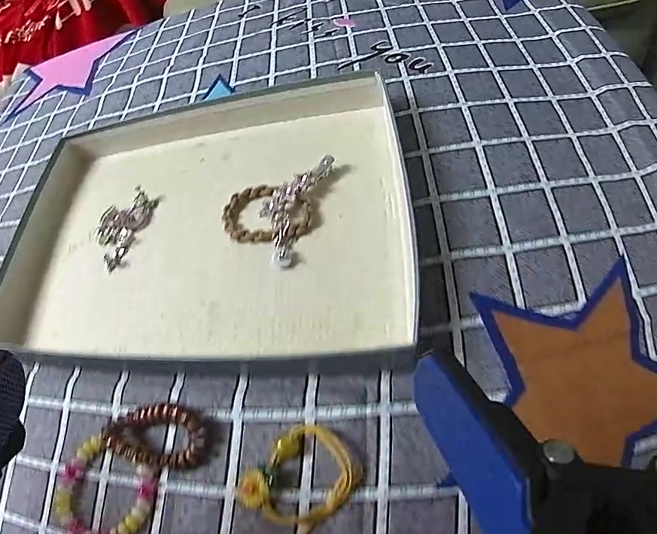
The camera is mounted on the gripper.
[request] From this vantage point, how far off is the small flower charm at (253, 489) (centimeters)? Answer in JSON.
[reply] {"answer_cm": 21.2}
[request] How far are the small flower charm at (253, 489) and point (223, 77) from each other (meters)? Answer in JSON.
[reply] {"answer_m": 0.361}
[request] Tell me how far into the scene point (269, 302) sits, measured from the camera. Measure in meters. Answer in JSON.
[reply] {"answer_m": 0.272}
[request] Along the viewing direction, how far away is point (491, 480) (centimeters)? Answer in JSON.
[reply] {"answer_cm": 7.9}
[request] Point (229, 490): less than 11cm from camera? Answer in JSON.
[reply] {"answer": false}
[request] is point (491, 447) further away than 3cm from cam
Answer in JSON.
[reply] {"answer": true}
